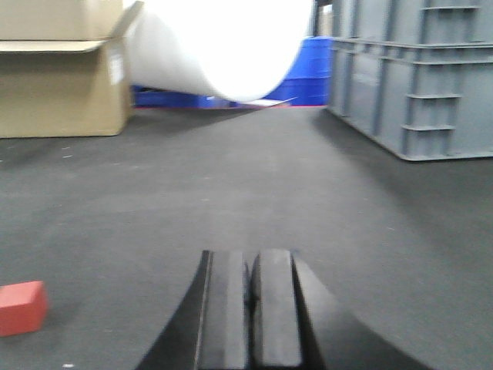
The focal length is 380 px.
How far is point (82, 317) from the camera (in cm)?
39.8
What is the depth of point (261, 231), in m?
0.555
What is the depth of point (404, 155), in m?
0.811
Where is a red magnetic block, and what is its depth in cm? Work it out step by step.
Location: (23, 301)
Opposite edges: (23, 283), (23, 332)
Span in the image = 332 - 283 = 49 px
Real span ≈ 4.8 cm
Distance = focal length × real span / span in the image = 380 × 4.8 / 49 = 37.2 cm
